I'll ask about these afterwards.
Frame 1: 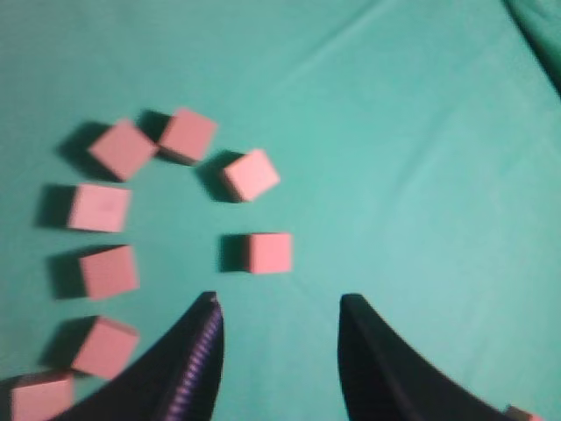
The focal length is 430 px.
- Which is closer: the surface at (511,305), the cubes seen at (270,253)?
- the cubes seen at (270,253)
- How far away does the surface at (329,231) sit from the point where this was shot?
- 37 cm
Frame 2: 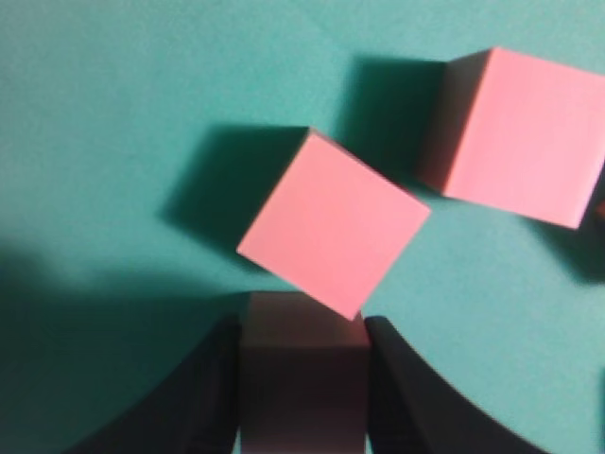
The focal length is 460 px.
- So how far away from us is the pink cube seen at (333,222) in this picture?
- 10 cm
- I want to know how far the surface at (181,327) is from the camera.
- 14 cm
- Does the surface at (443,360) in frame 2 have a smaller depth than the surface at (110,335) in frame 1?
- yep
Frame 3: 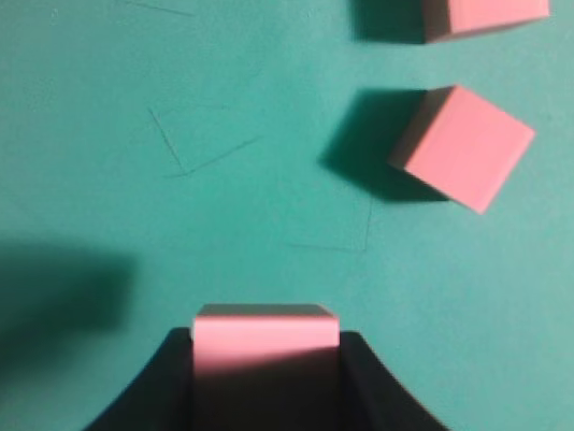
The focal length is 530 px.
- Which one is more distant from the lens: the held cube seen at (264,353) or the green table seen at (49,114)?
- the green table
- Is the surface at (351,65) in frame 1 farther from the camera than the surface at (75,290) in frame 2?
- yep
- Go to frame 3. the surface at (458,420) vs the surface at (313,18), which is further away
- the surface at (458,420)
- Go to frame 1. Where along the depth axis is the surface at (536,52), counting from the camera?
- 49 cm
